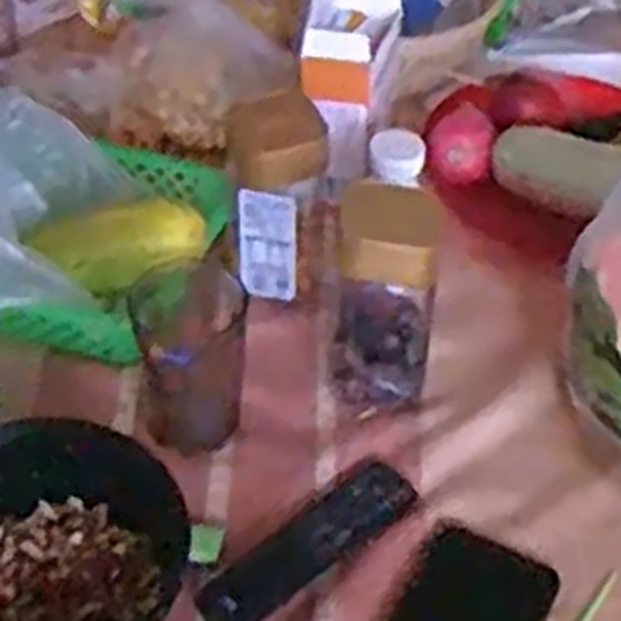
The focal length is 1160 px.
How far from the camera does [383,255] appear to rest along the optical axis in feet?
2.246

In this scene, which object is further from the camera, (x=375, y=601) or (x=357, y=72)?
(x=357, y=72)

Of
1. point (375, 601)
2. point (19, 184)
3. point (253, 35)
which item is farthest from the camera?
point (253, 35)

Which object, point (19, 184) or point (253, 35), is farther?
point (253, 35)

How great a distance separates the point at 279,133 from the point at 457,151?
185 millimetres

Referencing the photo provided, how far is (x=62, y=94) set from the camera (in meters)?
0.930

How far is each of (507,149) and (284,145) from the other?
21.1cm

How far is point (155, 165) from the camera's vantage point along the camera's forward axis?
2.843 ft

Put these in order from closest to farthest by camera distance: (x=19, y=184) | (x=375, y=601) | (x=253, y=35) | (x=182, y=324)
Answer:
(x=375, y=601), (x=182, y=324), (x=19, y=184), (x=253, y=35)

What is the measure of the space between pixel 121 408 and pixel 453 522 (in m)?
0.228

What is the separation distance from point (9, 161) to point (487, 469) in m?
0.392

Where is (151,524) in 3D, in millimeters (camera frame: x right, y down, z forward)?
(-87, 116, 644)

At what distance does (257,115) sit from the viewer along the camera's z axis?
773mm

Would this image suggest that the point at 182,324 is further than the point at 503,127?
No

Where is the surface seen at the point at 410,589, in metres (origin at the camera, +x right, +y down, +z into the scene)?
(0.057, 0.158, 0.680)

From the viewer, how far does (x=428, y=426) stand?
29.92 inches

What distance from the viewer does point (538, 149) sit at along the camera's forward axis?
0.889 m

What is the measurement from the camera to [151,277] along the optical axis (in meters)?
0.755

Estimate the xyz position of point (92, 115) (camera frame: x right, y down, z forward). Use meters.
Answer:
(-0.178, -0.159, 0.928)

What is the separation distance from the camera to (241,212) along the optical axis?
794mm

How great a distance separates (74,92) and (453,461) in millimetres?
434

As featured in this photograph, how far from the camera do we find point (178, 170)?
0.873m

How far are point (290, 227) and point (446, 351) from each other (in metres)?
0.138
